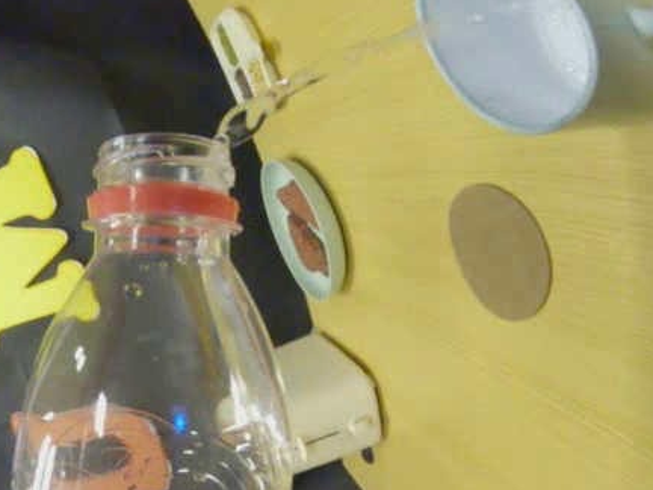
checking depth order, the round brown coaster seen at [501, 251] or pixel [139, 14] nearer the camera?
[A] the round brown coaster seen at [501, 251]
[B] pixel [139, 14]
A
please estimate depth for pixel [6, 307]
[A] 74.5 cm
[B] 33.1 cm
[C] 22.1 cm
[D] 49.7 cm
A
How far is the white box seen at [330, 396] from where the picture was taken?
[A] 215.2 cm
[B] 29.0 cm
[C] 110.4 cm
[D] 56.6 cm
D
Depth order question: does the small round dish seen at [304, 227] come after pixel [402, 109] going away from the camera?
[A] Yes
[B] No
A
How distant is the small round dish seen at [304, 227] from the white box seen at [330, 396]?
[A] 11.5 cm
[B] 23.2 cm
B
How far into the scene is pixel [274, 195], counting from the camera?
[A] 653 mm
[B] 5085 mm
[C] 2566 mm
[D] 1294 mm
A
